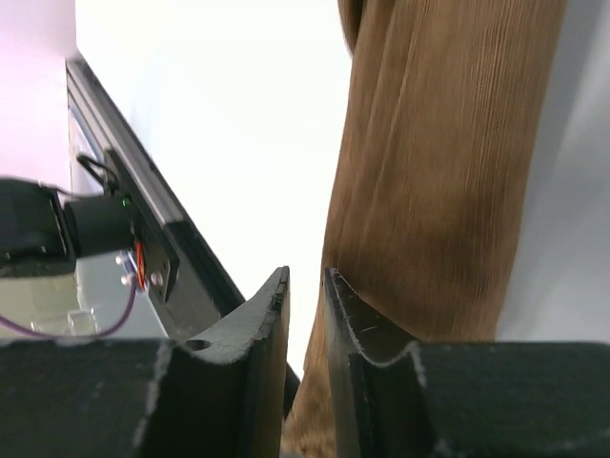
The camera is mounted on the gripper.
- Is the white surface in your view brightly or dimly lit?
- It is brightly lit, with parts looking almost pure white.
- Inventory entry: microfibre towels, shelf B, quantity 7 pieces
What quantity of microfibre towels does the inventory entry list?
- The entry lists 7 pieces.
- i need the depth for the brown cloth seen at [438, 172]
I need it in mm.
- approx. 118 mm
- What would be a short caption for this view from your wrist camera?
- Gripper above a brown cloth
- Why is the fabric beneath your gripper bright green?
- It isn't green; the fabric beneath the gripper is brown.
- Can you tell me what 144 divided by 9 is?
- 16
